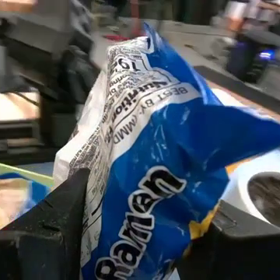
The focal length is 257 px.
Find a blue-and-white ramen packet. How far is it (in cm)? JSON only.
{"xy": [169, 155], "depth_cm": 6.1}
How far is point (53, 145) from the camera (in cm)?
30.8
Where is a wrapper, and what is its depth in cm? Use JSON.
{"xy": [114, 233], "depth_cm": 6.9}
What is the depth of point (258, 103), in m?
2.648
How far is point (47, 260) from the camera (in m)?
0.050
